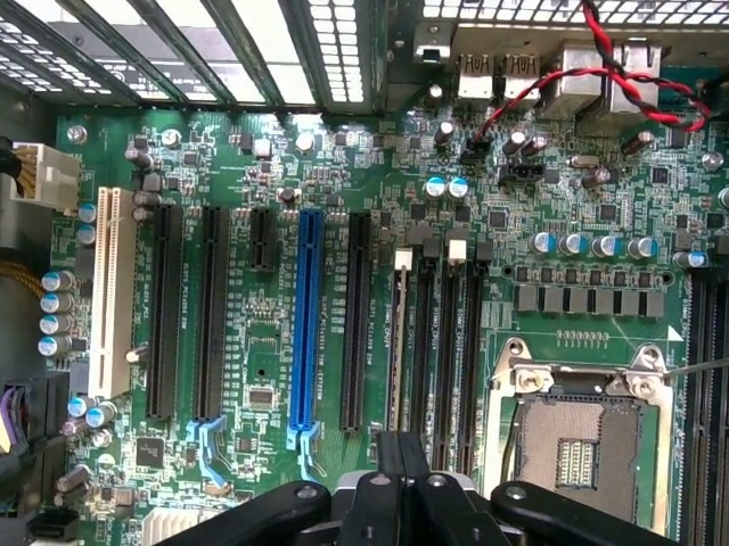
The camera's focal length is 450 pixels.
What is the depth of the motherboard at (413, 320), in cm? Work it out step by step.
Physical size ≈ 26.6 cm
Opposite edges: (68, 326), (690, 316)
Apparent size = √((690 - 68)² + (326 - 316)²) = 622 px
Depth = focal length × physical size / apparent size = 450 × 26.6 / 622 = 19.2 cm
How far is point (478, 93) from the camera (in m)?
0.17
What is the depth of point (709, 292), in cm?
18.2
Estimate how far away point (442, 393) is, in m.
0.19
